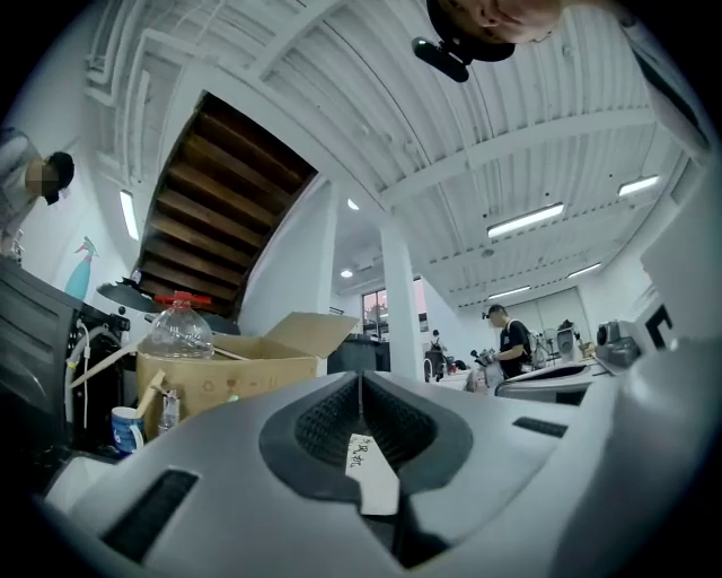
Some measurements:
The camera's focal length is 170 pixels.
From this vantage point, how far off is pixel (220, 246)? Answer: About 4.9 feet
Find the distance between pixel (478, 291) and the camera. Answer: About 13.4 feet
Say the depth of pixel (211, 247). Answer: About 4.6 feet
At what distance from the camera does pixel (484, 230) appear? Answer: About 7.4 feet
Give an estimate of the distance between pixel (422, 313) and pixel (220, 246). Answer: About 20.2 feet
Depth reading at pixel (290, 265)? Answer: About 4.6 feet
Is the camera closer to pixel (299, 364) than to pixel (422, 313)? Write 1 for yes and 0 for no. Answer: 1
